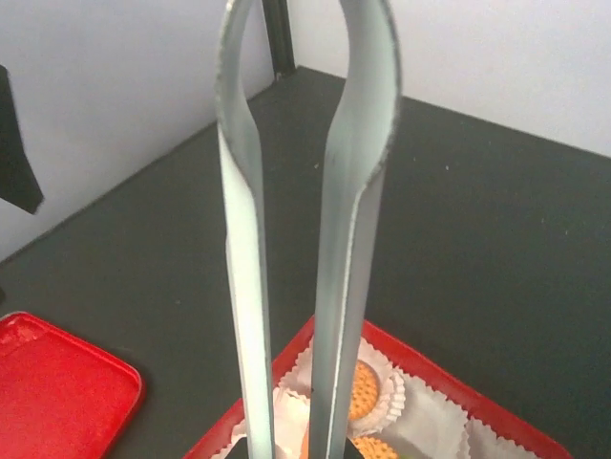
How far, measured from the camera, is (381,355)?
1.033 feet

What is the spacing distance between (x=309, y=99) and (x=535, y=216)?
0.35 metres

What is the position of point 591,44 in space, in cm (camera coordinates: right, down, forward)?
(29.6, -19.2, 43.9)

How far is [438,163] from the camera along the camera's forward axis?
1.619 feet

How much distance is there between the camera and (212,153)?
1.835ft

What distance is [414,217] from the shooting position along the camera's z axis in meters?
0.44

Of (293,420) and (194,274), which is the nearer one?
(293,420)

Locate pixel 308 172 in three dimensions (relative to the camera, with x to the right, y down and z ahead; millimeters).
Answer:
(4, -70, 508)

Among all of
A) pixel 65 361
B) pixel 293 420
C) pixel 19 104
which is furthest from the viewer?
pixel 19 104

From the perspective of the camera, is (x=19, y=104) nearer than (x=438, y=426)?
No

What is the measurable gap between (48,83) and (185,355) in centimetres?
35.8

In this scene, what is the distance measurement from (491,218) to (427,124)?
17.7cm

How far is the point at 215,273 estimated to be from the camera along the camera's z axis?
0.42 meters

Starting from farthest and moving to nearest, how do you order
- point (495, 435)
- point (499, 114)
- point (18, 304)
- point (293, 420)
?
point (499, 114) → point (18, 304) → point (293, 420) → point (495, 435)

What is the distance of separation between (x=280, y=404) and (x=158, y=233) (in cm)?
25.1

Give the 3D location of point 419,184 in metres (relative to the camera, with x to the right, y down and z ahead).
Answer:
(0.128, -0.051, 0.473)

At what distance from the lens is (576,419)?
0.29m

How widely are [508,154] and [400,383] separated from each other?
32.1 cm

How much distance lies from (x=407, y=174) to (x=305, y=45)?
0.35 metres

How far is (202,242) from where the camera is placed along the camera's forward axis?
447 millimetres

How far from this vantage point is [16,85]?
44.2 centimetres

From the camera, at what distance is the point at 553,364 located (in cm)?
32.0

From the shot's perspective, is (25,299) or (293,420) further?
(25,299)
